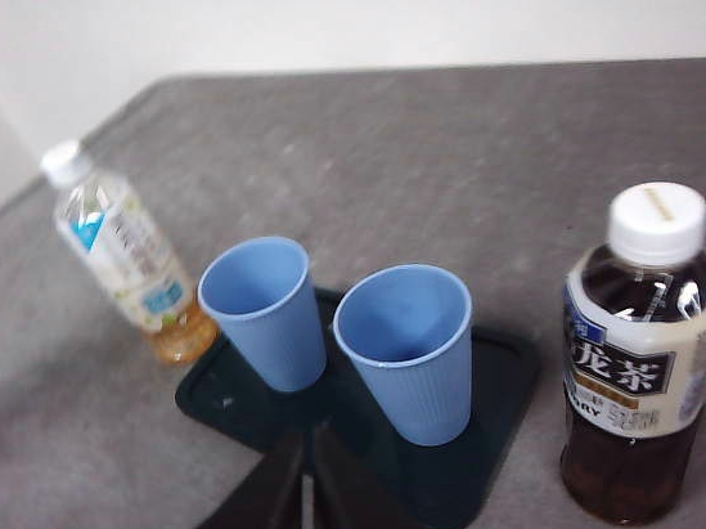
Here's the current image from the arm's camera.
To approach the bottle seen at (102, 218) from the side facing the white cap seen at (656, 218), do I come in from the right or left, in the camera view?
Right
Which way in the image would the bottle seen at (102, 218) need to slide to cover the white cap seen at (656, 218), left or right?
Right
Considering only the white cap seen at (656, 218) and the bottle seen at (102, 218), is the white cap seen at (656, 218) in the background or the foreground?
The foreground
